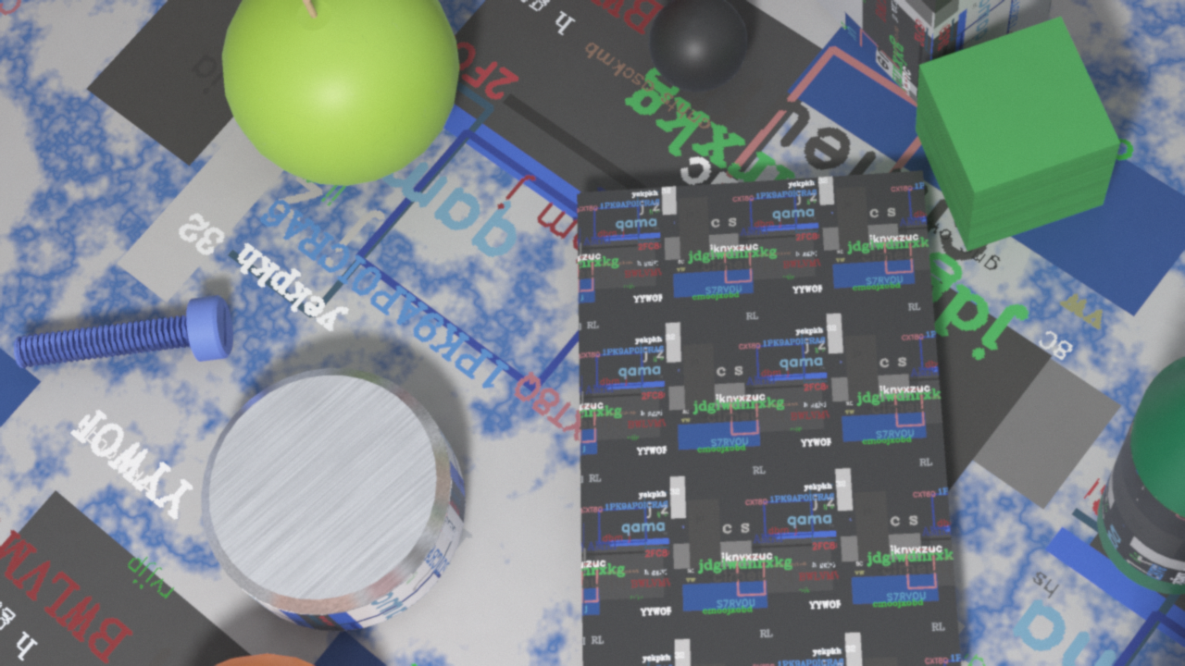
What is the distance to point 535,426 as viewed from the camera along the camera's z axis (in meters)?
0.699

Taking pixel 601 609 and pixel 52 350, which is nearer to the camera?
pixel 601 609

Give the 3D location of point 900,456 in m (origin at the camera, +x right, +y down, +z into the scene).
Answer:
(0.102, 0.041, 0.664)

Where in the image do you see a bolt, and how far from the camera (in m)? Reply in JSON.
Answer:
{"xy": [136, 338], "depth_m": 0.713}

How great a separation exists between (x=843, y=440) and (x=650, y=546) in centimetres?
7.3

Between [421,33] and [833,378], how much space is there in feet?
0.601

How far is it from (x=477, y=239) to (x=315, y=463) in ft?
0.361

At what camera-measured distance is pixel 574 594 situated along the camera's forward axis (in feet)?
2.222

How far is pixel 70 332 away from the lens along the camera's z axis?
0.718m

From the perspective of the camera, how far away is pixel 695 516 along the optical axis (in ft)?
2.184

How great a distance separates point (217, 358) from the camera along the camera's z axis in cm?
71.2

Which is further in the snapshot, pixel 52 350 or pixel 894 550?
pixel 52 350

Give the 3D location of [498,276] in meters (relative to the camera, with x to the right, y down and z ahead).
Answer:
(-0.034, -0.020, 0.721)

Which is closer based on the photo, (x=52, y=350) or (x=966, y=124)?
(x=966, y=124)

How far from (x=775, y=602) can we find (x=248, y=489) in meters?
0.178

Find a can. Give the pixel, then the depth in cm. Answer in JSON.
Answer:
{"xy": [333, 499], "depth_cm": 66.2}

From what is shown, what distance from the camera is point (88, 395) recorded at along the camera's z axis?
0.725 meters

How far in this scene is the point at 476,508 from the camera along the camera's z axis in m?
0.692

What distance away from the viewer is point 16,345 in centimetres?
71.6
